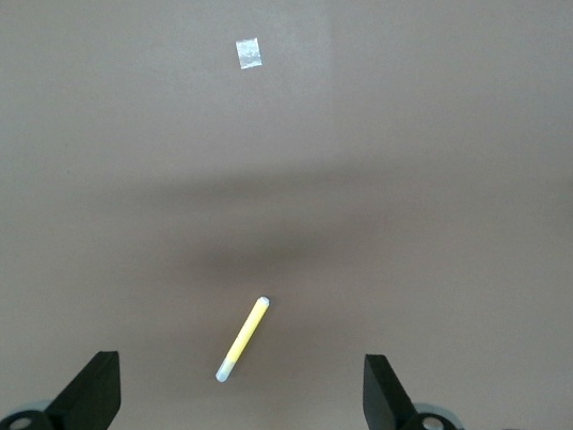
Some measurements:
How far is the pen at 242,339 from where the fingertips are?
387 mm.
